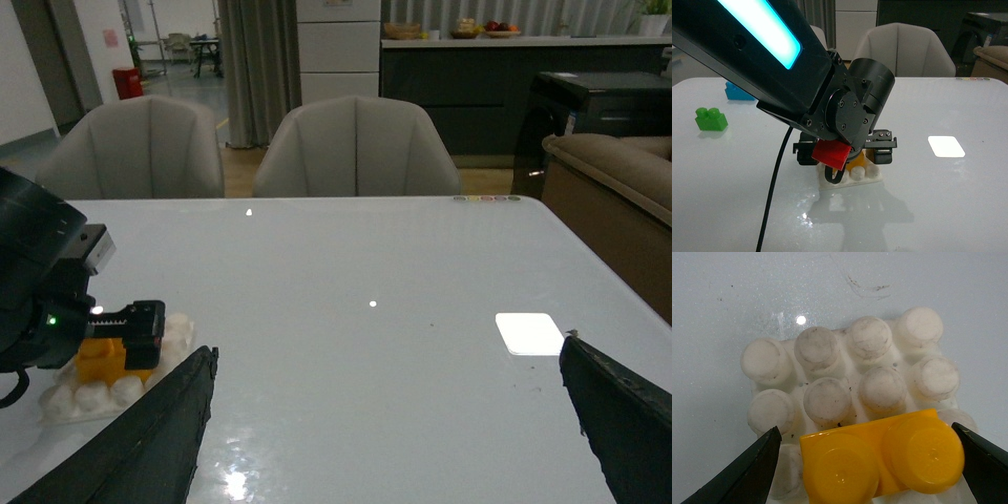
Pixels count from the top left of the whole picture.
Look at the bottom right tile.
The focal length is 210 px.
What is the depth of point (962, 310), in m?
0.153
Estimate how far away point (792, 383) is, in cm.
12.2
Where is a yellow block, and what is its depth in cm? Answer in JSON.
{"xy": [882, 459], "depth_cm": 8.6}
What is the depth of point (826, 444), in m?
0.074
